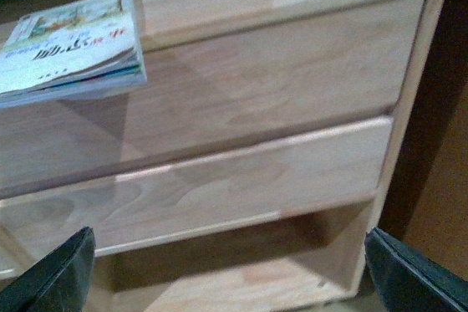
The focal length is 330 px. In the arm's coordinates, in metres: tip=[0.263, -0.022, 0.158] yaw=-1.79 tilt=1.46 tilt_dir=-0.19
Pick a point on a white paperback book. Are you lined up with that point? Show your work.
White paperback book: pixel (75, 50)
Where the gripper would land if it went straight down: (234, 279)
Gap right in the picture ≈ -0.126 m
Gap up in the picture ≈ 0.240 m
Picture right, in the arm's axes = (cos(yaw), sin(yaw)) = (cos(-1.79), sin(-1.79)) = (-0.217, -0.976)
Picture up, in the arm's axes = (-sin(yaw), cos(yaw)) = (0.976, -0.217)
Move = gap right · picture right + gap up · picture up = -0.126 · (-0.217, -0.976) + 0.240 · (0.976, -0.217) = (0.262, 0.071) m
Goal = tip + move = (0.263, -0.022) + (0.262, 0.071) = (0.525, 0.049) m
Length of the move = √(0.262² + 0.071²) = 0.271 m
Lined up (within 0.02 m)? 0.271 ≥ 0.02, so no
